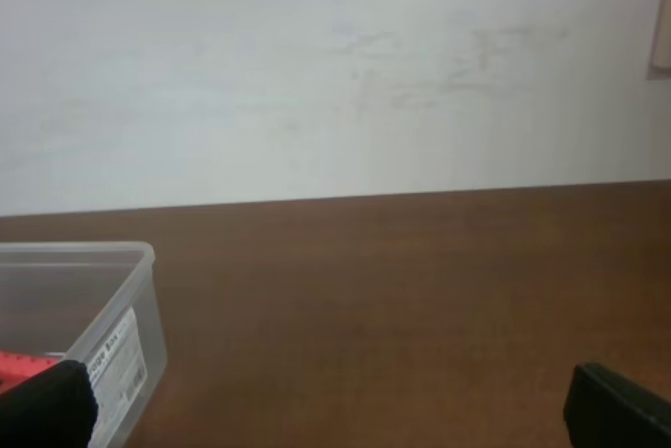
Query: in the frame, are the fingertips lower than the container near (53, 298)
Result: Yes.
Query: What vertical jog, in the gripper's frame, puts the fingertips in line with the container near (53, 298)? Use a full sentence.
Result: The up/down move of the end effector in its own frame that lines it up with the container near (53, 298) is 0.146m down.
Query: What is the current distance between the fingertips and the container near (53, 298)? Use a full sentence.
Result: The separation between the fingertips and the container near (53, 298) measures 0.345m.
